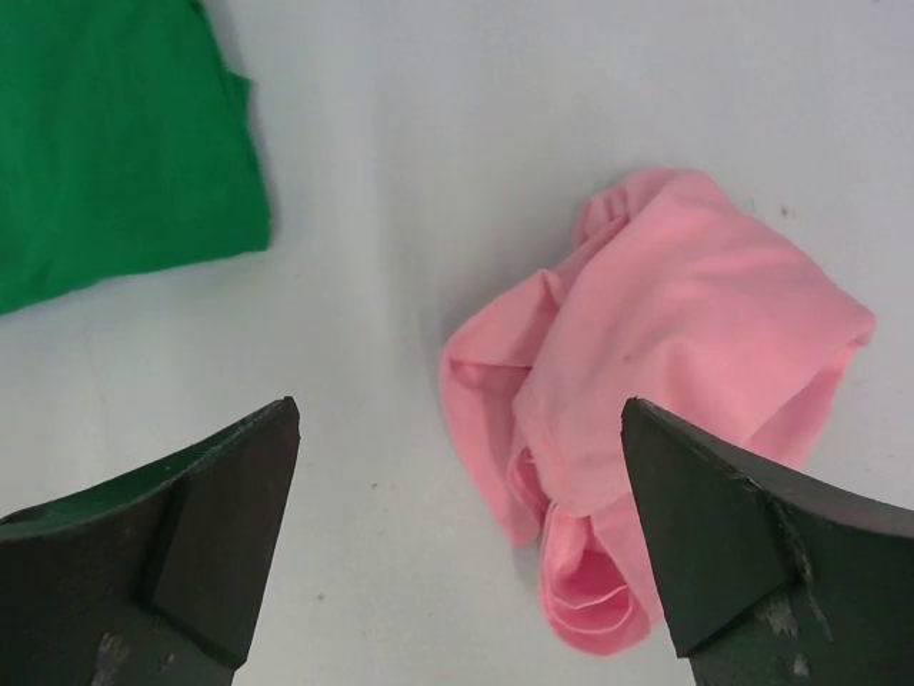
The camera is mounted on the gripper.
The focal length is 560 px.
fingertip approach distance the pink fabric at [680, 306] = 0.106 m.
the pink fabric at [680, 306] left or right of hand = Right.
